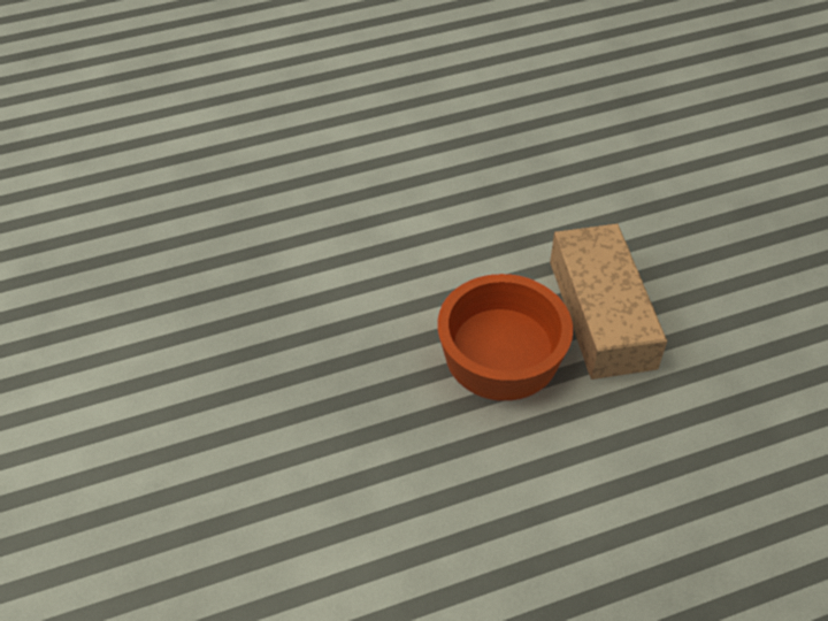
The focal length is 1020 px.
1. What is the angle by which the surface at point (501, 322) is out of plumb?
90°
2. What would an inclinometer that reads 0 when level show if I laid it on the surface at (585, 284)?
0°
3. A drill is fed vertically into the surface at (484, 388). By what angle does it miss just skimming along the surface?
11°
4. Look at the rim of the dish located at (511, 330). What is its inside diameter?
4 centimetres
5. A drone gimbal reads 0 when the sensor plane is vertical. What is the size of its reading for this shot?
51°
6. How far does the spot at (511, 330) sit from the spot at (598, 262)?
5 centimetres
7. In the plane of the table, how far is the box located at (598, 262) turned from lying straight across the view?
80°
